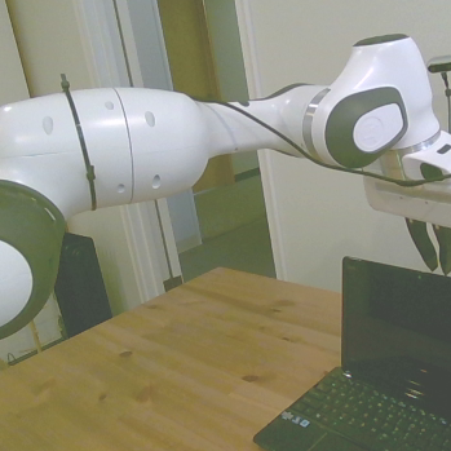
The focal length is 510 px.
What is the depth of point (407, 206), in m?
0.71
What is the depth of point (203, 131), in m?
0.49
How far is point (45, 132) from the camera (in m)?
0.41
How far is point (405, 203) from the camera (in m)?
0.71
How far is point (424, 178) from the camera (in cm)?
62.9
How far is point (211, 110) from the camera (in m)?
0.58
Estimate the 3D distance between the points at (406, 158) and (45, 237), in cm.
41.4
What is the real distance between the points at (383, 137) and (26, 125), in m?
0.35
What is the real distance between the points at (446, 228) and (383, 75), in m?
0.23
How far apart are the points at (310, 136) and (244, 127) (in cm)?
8.7
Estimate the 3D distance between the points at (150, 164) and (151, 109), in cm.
4.9
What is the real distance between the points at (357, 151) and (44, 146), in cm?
31.0
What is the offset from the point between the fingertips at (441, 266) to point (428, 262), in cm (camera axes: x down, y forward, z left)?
-0.5, 0.4, 1.8
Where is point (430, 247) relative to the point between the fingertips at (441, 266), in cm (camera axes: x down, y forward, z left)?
-2.8, 0.2, 1.5
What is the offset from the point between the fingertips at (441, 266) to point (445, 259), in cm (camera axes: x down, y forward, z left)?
-1.5, -3.5, 0.4
